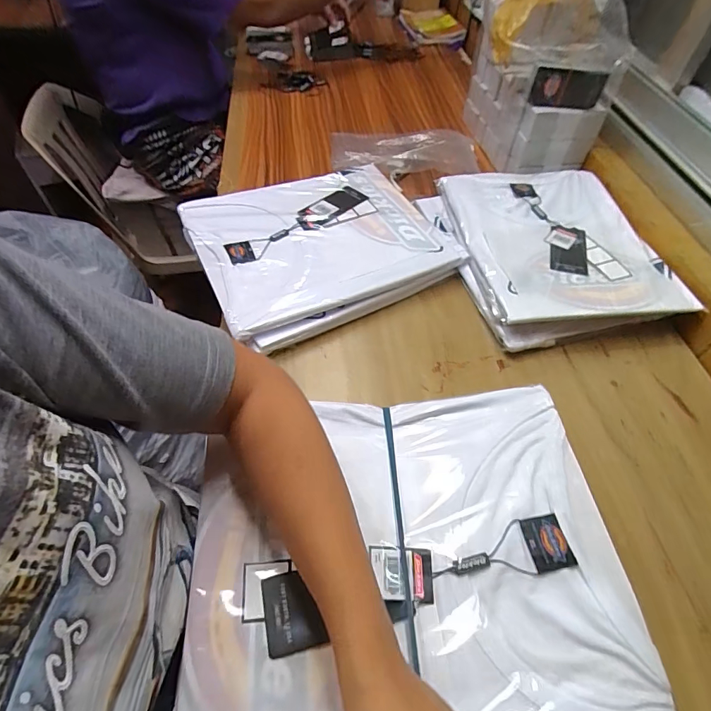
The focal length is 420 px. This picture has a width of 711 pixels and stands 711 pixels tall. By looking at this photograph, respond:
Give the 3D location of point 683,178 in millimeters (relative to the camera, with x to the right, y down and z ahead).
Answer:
(486, -262, 625)

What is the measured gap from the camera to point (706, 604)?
385 mm

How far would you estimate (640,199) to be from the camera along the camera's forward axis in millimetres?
668

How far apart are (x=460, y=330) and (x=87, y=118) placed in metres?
1.22

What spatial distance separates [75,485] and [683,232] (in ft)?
2.50

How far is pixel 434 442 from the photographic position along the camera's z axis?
388 mm

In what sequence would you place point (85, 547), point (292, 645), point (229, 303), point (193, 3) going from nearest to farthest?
point (85, 547)
point (292, 645)
point (229, 303)
point (193, 3)

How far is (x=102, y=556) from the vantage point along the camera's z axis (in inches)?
7.89

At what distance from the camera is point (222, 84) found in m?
1.02

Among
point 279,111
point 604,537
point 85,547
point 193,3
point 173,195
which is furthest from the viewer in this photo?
point 173,195

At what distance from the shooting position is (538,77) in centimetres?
63.3

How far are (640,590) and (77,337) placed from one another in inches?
19.44

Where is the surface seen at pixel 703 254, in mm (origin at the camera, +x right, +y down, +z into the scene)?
(475, -138, 575)

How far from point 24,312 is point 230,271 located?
14.37 inches

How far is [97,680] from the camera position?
0.20m

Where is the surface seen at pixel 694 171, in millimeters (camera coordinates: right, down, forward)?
(492, -267, 611)

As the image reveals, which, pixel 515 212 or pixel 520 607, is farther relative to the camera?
pixel 515 212

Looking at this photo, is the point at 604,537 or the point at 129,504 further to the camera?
the point at 604,537

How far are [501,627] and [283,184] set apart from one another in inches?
24.34

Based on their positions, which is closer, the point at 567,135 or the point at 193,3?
the point at 567,135

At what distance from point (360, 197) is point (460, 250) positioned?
18.6 centimetres

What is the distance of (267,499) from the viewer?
275mm

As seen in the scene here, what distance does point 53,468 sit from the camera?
0.19m
